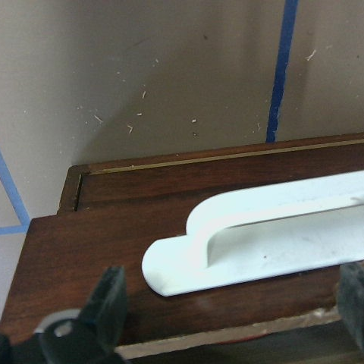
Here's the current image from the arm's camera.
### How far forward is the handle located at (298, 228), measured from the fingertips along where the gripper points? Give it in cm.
3.7 cm more.

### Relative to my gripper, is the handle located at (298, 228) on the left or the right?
Pretty sure it's right.

